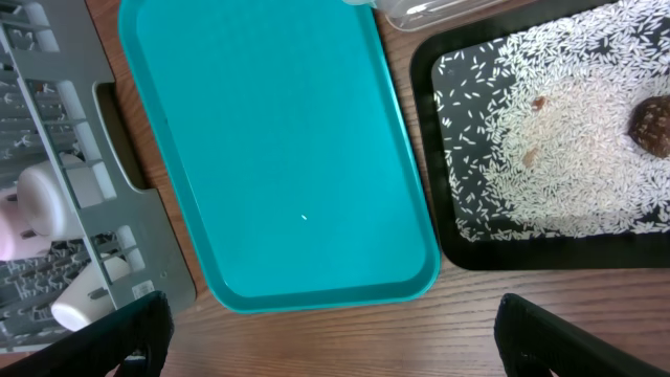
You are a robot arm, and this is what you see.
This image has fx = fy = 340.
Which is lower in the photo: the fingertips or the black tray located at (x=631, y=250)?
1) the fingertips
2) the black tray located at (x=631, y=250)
1
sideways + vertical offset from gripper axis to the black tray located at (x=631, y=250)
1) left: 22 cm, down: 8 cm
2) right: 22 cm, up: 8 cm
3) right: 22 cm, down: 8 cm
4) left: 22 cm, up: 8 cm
3
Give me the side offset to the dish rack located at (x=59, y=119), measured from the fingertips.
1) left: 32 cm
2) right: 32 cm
1
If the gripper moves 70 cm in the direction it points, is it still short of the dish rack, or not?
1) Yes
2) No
2
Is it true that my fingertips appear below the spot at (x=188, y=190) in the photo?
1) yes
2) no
1
